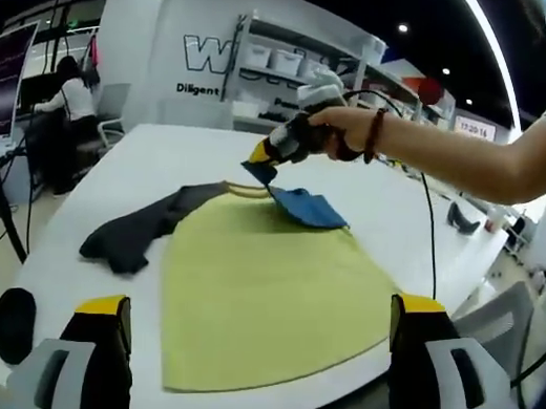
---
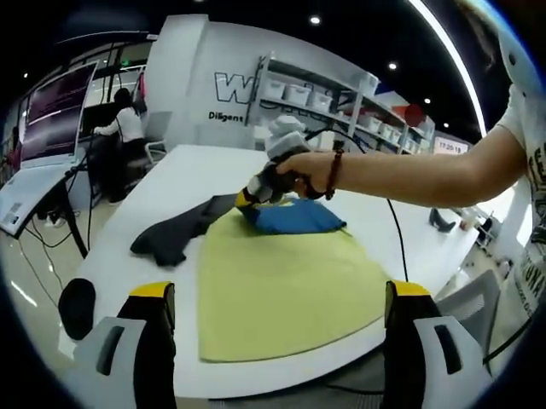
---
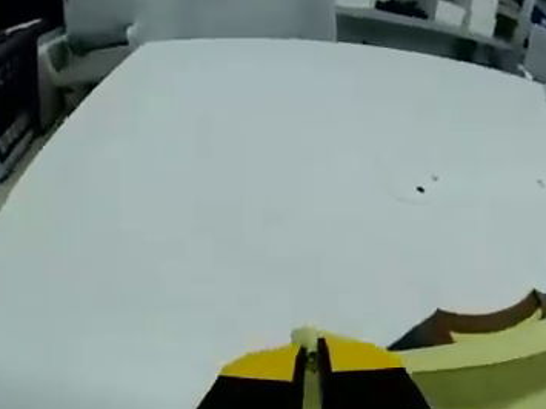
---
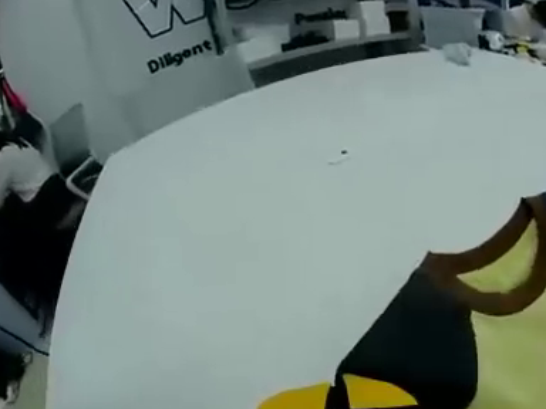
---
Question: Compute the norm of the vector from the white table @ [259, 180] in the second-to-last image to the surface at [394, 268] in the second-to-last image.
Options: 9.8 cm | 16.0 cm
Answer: 16.0 cm

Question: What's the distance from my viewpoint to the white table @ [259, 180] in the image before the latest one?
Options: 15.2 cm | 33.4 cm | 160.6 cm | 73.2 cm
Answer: 33.4 cm

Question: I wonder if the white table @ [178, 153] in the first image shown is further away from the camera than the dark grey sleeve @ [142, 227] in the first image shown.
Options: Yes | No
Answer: Yes

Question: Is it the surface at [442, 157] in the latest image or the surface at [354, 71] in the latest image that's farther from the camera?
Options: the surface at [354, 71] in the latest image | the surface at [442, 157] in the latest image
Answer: the surface at [354, 71] in the latest image

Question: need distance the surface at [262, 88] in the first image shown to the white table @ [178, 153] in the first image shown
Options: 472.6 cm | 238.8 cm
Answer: 238.8 cm

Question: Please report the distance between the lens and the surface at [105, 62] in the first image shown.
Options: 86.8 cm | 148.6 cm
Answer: 148.6 cm

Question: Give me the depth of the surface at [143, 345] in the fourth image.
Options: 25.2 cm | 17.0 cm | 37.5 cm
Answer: 25.2 cm

